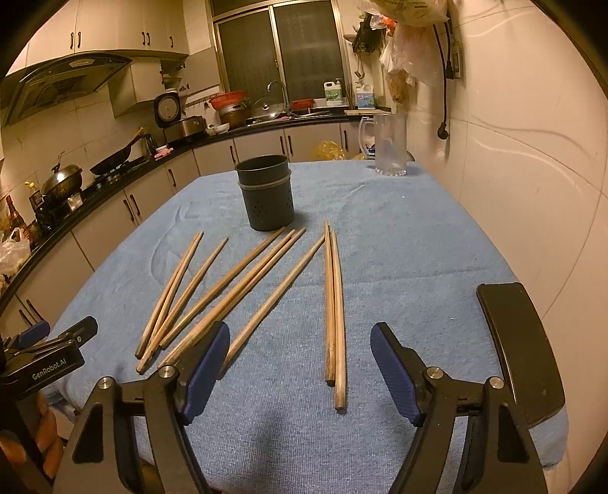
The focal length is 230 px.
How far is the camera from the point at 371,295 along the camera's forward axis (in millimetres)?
228

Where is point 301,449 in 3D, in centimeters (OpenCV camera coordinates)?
(0.2, 13.3, 12.5)

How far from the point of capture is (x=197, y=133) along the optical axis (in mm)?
1456

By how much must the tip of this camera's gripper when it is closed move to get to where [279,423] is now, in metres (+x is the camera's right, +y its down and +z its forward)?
(-0.016, 0.085, 0.014)

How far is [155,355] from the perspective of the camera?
0.624 feet

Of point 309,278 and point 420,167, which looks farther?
point 420,167

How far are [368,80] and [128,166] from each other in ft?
6.093

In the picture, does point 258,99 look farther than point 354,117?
Yes

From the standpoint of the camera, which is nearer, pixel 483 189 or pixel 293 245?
pixel 293 245

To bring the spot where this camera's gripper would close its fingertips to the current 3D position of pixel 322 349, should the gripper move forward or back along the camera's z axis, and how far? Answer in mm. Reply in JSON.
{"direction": "forward", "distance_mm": 61}

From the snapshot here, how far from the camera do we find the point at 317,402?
0.154 m

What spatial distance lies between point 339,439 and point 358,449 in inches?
0.62

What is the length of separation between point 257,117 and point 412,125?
56.54 inches

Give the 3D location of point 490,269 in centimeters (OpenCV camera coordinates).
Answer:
(24.4, 1.0, 22.2)

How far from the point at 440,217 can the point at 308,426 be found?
1.140 ft

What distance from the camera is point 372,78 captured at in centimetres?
134.1

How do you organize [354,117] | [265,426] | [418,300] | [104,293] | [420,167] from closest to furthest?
1. [265,426]
2. [418,300]
3. [104,293]
4. [420,167]
5. [354,117]

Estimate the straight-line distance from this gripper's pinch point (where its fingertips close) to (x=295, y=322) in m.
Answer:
0.090

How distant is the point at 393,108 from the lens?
1.102 metres

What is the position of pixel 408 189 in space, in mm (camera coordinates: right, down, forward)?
(223, -147, 422)

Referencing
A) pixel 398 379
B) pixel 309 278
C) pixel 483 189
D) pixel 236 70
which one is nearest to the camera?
pixel 398 379

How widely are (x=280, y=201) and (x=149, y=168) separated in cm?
123.0

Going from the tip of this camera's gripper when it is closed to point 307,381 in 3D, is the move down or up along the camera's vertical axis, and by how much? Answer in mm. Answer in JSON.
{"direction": "down", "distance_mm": 60}

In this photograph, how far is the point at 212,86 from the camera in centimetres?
156.5

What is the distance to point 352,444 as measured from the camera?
4.85 inches

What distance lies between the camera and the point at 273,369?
18.1 cm

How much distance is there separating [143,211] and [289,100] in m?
1.527
